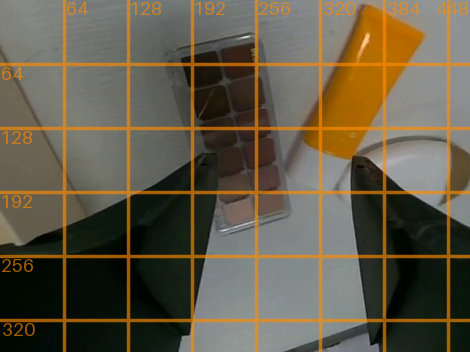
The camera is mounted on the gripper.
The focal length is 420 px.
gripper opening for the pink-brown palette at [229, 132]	52 mm.
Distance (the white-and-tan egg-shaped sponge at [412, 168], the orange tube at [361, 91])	74 mm.
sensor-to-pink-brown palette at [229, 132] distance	247 mm.
